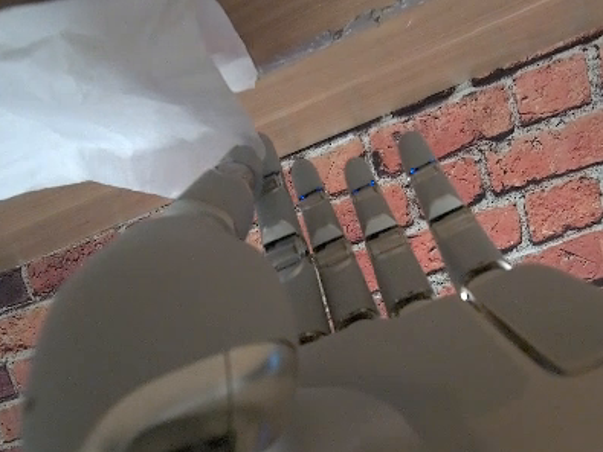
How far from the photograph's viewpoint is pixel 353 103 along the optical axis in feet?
1.15

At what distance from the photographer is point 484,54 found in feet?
1.14

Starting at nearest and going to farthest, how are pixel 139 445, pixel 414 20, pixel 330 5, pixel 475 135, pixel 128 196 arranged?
pixel 139 445, pixel 330 5, pixel 414 20, pixel 128 196, pixel 475 135

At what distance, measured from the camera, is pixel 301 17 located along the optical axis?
174 millimetres

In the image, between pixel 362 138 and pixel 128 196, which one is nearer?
pixel 128 196

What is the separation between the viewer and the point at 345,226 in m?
0.48

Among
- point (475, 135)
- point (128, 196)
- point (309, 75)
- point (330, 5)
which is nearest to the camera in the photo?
point (330, 5)

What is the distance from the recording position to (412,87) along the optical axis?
1.216ft

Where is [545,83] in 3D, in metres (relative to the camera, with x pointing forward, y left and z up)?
(0.417, -0.307, 0.164)

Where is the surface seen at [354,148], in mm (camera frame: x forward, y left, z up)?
(469, -75, 97)

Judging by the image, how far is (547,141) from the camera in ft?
1.39

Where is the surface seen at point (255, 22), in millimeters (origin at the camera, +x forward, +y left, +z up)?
(164, 21, 87)

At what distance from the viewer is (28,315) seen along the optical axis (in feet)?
1.97

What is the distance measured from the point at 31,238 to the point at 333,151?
38.8cm

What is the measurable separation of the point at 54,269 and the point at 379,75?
582 mm

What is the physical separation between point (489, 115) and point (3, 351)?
851 millimetres

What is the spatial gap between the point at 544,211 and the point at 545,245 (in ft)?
0.14

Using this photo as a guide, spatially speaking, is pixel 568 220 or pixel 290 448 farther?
pixel 568 220

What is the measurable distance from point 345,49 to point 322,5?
6.0 centimetres

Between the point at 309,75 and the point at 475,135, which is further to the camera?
the point at 475,135

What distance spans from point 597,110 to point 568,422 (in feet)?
1.69

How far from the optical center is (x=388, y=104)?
0.41 meters

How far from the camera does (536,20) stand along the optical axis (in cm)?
30.3
